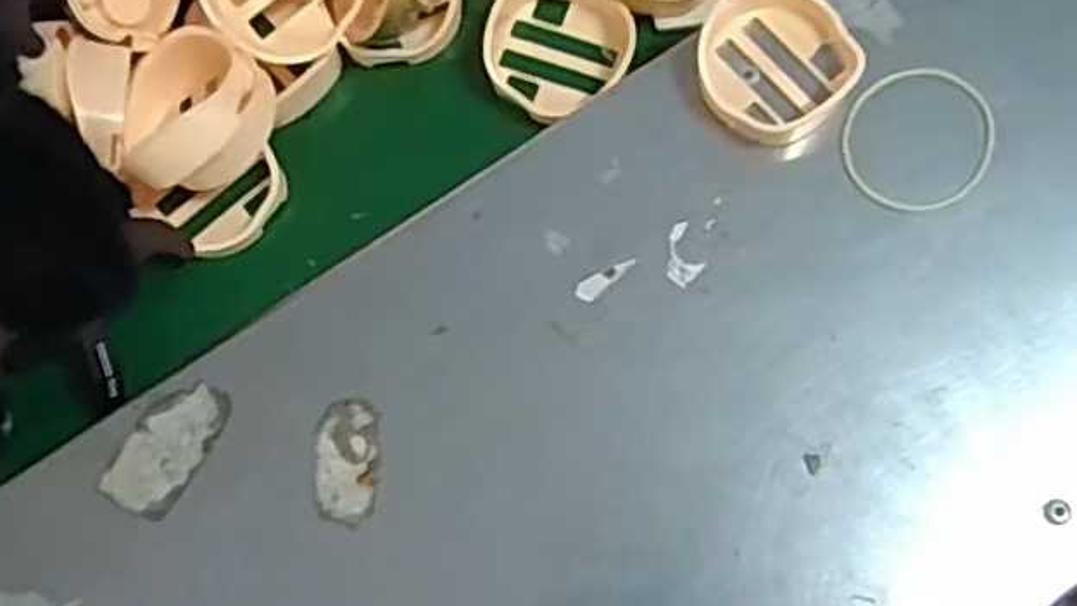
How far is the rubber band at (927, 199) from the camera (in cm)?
37.1
